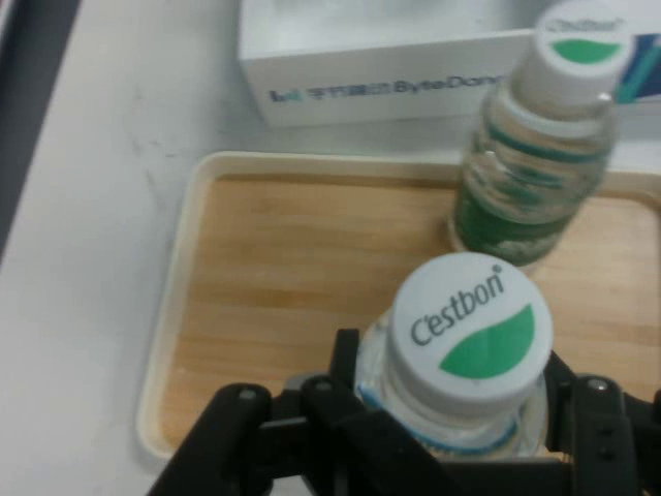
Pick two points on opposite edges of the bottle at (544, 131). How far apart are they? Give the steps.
Actual size ≈ 5.1 cm
Endpoints: (483, 108), (608, 155)
Size in the image = √((608 − 483)² + (155 − 108)²) = 134 px
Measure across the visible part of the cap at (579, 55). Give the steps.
Actual size ≈ 3.0 cm
Endpoints: (533, 39), (623, 71)
Size in the image = √((623 − 533)² + (71 − 39)²) = 96 px
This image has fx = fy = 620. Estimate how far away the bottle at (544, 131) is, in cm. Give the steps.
Distance from the camera = focal length × actual size ÷ size in the image = 620 × 5.1 ÷ 134 = 23.6 cm
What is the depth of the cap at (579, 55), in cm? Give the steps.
Distance from the camera = focal length × actual size ÷ size in the image = 620 × 3.0 ÷ 96 = 19.4 cm
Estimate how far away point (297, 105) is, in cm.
39.8
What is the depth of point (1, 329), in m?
0.40
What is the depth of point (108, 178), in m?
0.42
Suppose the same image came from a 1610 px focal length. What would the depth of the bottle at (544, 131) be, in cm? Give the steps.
Distance from the camera = focal length × actual size ÷ size in the image = 1610 × 5.1 ÷ 134 = 61.3 cm
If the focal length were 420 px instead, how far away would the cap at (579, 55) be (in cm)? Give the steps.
Distance from the camera = focal length × actual size ÷ size in the image = 420 × 3.0 ÷ 96 = 13.1 cm
